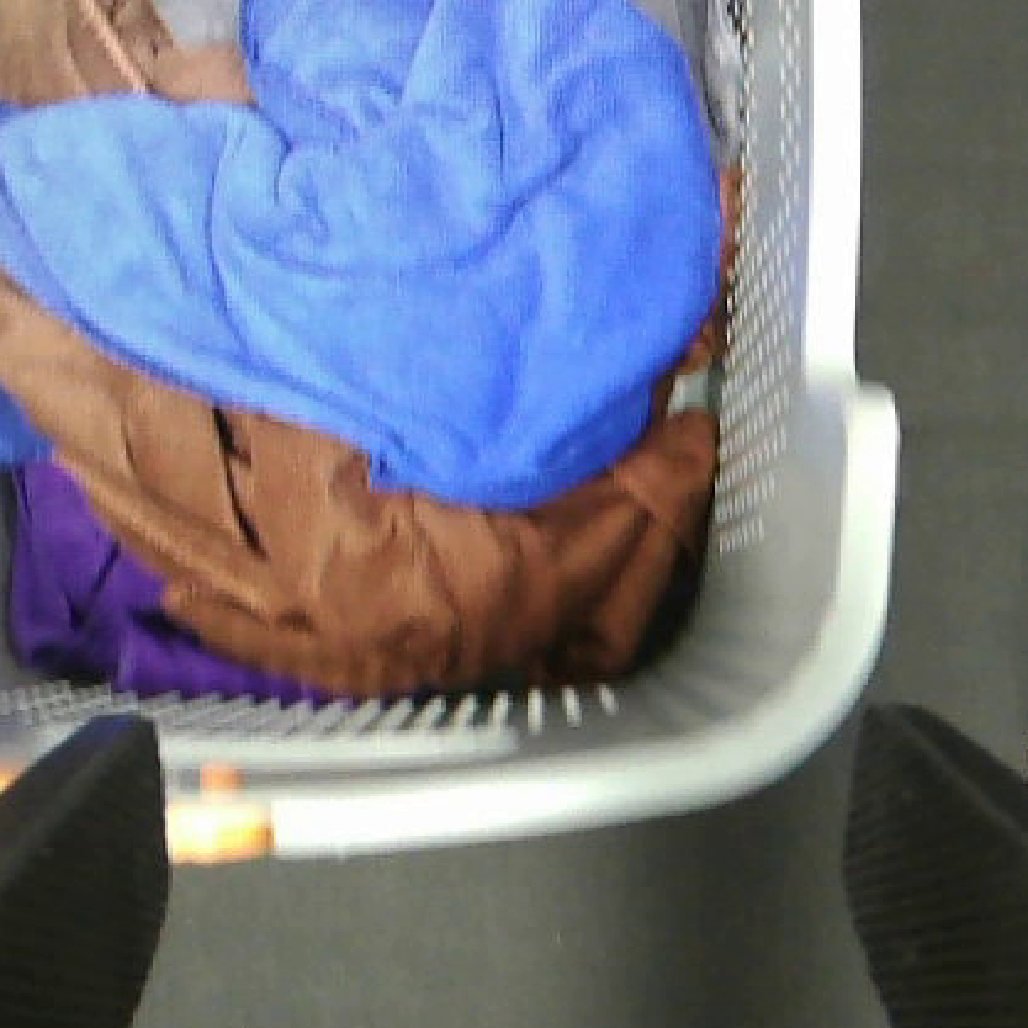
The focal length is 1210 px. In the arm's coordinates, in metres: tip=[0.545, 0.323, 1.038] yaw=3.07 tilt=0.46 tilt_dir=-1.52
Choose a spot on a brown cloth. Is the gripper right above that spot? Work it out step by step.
Brown cloth: at (336, 583)
Going straight down, the gripper lands at: (532, 660)
Gap right in the picture ≈ -0.057 m
Gap up in the picture ≈ 0.023 m
Picture right, in the arm's axes = (cos(yaw), sin(yaw)) = (cos(3.07), sin(3.07)) = (-0.997, 0.072)
Picture up, in the arm's axes = (-sin(yaw), cos(yaw)) = (-0.072, -0.997)
Move = gap right * picture right + gap up * picture up = -0.057 * (-0.997, 0.072) + 0.023 * (-0.072, -0.997) = (0.055, -0.027) m
Target = tip + move = (0.545, 0.323) + (0.055, -0.027) = (0.600, 0.296) m
Distance to move = sqrt(0.055^2 + (-0.027)^2) = 0.061 m
Lined up (within 0.02 m)? 0.061 >= 0.02, so no
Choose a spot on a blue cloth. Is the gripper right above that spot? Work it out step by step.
Blue cloth: at (440, 260)
Going straight down, the gripper lands at: (532, 660)
Gap right in the picture ≈ -0.030 m
Gap up in the picture ≈ 0.123 m
Picture right, in the arm's axes = (cos(yaw), sin(yaw)) = (cos(3.07), sin(3.07)) = (-0.997, 0.072)
Picture up, in the arm's axes = (-sin(yaw), cos(yaw)) = (-0.072, -0.997)
Move = gap right * picture right + gap up * picture up = -0.030 * (-0.997, 0.072) + 0.123 * (-0.072, -0.997) = (0.021, -0.125) m
Target = tip + move = (0.545, 0.323) + (0.021, -0.125) = (0.566, 0.198) m
Distance to move = sqrt(0.021^2 + (-0.125)^2) = 0.127 m
Lined up (within 0.02 m)? 0.127 >= 0.02, so no
